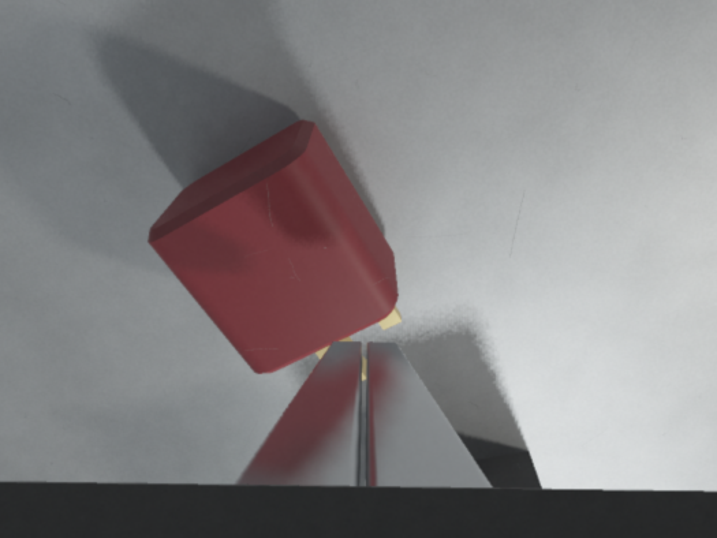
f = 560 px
### Has the surface at (x=693, y=66) got more than 10 inches of space between it and the camera? (Y/N)
N.

### What distance separates the plug located at (x=280, y=251) from the camera? Round it. Write numbers in words.
Five inches.

### What's the distance from my viewpoint to the surface at (x=574, y=232)? Round it. Write numbers in words.
Seven inches.

### Which object lies further away from the lens, the surface at (x=525, y=422) or the surface at (x=4, y=198)?
The surface at (x=525, y=422).

### For this image, determine the depth of the surface at (x=432, y=160). Round it. Write numbers in words.
Six inches.

### Please tell me whether the surface at (x=368, y=260) or the surface at (x=215, y=150) is farther from the camera.
The surface at (x=215, y=150).

